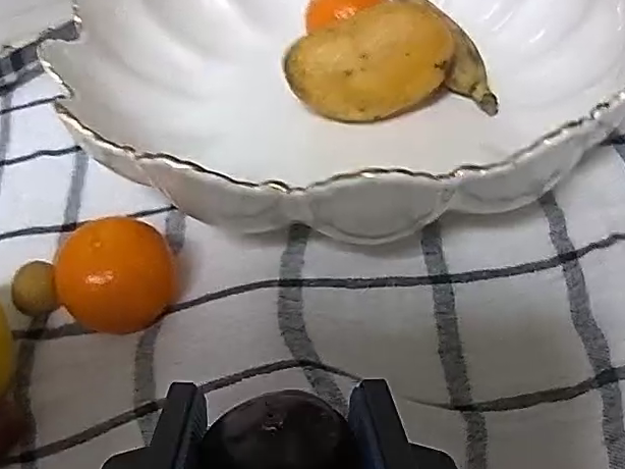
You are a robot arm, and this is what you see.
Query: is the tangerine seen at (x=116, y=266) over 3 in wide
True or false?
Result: false
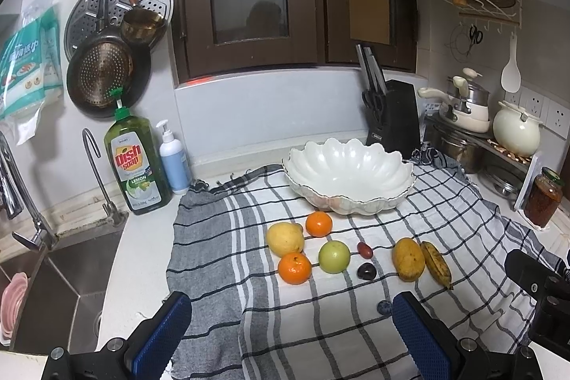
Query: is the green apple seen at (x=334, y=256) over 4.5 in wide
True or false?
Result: false
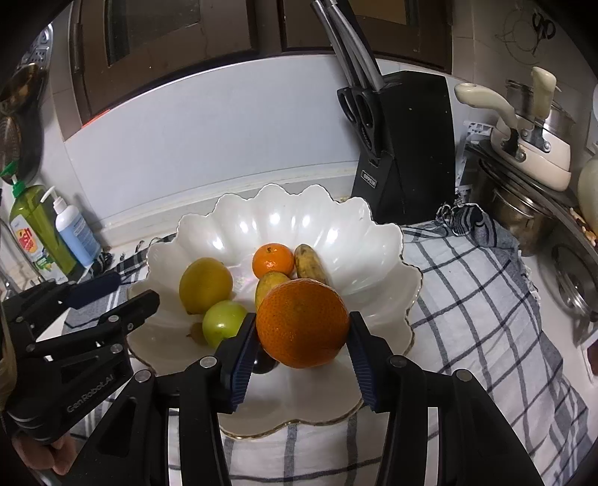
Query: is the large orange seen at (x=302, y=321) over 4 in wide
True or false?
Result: false
